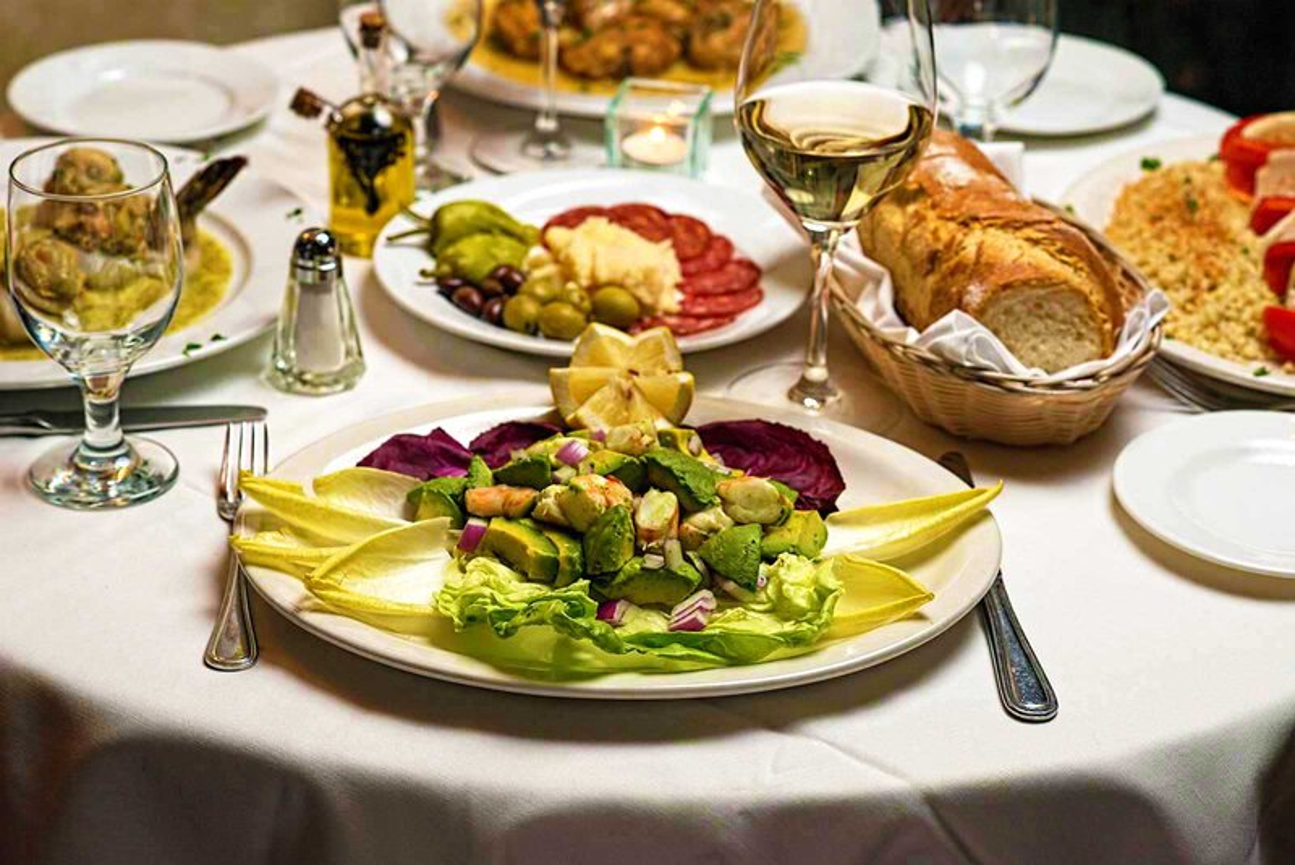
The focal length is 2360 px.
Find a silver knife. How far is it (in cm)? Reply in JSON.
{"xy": [1010, 642], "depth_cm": 111.3}
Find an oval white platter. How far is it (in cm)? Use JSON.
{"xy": [850, 655], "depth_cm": 105.9}
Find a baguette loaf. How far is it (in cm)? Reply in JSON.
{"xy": [993, 261], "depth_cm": 130.7}
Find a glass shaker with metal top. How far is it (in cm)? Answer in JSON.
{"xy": [316, 323], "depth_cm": 131.5}
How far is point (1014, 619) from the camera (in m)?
1.129
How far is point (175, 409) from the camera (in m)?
1.285
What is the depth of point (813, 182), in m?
1.240
